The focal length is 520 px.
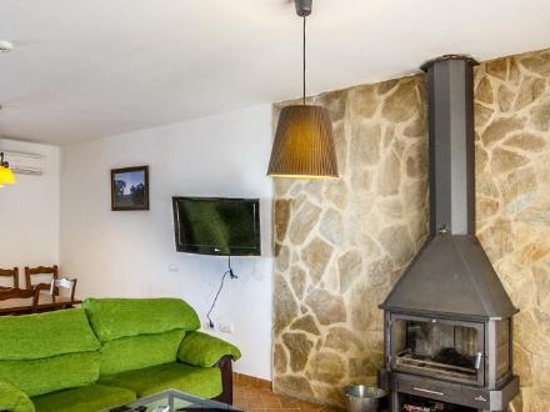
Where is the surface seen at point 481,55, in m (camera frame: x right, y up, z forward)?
(1.23, 0.90, 3.23)

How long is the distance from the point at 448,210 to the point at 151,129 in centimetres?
315

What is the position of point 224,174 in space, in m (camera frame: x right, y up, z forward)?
(-0.47, 0.28, 4.55)

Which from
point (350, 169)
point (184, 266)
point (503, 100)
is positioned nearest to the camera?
point (503, 100)

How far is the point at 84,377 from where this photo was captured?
114 inches

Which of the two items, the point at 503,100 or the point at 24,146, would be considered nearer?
the point at 503,100

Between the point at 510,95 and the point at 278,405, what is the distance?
267 cm

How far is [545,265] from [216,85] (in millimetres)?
2423

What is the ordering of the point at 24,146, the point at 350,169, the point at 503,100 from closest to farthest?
the point at 503,100, the point at 350,169, the point at 24,146

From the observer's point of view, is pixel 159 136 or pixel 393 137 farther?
pixel 159 136

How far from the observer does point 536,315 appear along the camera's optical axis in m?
3.11

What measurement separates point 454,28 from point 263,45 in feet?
3.32

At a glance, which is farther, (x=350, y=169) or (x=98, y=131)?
(x=98, y=131)

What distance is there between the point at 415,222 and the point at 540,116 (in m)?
0.96

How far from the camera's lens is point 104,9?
242cm

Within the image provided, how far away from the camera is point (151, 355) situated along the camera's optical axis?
332cm

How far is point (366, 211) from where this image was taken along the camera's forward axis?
3.76m

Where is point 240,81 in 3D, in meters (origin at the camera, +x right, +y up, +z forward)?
(-0.26, 0.88, 3.66)

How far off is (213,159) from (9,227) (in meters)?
2.80

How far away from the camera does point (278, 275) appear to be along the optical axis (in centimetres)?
423

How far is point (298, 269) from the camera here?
4.11 metres

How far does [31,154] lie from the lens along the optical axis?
5902 millimetres

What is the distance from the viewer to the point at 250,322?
4.39 metres
